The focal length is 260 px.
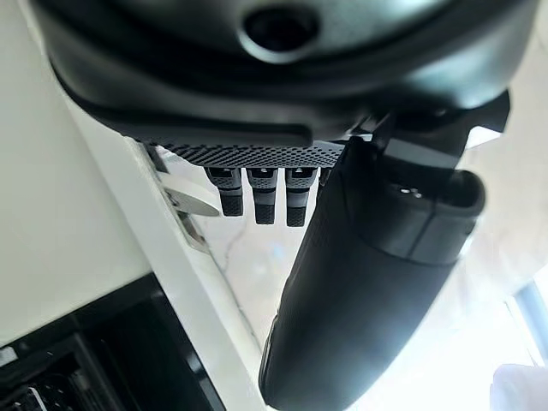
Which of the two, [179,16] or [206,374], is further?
[206,374]

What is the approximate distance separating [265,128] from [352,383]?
79 millimetres

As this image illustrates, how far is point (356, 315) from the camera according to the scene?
0.229 ft

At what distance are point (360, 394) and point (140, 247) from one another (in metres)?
0.291

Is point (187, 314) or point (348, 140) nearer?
point (348, 140)

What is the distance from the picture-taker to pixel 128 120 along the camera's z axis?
0.061m

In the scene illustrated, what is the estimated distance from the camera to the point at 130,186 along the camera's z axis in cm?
30.1

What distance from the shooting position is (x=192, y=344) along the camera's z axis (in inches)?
11.80

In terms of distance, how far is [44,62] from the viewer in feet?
0.955

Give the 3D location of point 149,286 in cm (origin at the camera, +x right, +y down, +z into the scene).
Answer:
(-16.0, 8.1, 30.4)

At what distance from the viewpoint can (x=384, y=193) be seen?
5.5 cm

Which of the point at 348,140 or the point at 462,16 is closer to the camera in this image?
the point at 462,16

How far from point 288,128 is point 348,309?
1.93 inches

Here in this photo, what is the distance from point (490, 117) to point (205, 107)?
59mm

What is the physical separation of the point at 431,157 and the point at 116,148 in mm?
346

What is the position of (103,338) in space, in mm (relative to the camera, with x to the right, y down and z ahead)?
(-218, 145, 308)

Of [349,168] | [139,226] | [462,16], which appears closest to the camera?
[462,16]

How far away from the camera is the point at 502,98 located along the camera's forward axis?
0.167ft

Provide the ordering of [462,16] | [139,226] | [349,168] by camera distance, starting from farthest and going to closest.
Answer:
[139,226], [349,168], [462,16]

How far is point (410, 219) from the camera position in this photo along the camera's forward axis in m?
0.055

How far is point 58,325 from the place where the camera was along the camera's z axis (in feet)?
0.990

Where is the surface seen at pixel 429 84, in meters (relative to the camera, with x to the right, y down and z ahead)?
(0.025, -0.024, 0.046)
